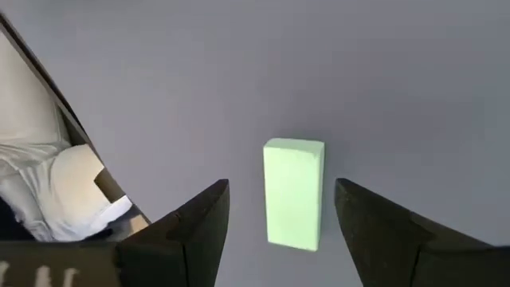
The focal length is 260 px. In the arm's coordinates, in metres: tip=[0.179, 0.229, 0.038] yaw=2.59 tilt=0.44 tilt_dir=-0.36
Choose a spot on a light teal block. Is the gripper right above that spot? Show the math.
Light teal block: pixel (292, 155)
Where the gripper would land: (295, 165)
Offset right in the picture ≈ -0.002 m
Offset up in the picture ≈ 0.005 m
Picture right, in the arm's axes = (cos(yaw), sin(yaw)) = (cos(2.59), sin(2.59)) = (-0.852, 0.524)
Picture up, in the arm's axes = (-sin(yaw), cos(yaw)) = (-0.524, -0.852)
Move = offset right × picture right + offset up × picture up = -0.002 × (-0.852, 0.524) + 0.005 × (-0.524, -0.852) = (-0.001, -0.005) m
New position = tip + move = (0.179, 0.229) + (-0.001, -0.005) = (0.178, 0.224) m
Length of the move = √((-0.001)² + (-0.005)²) = 0.005 m
Lined up (within 0.02 m)? 0.005 < 0.02, so yes
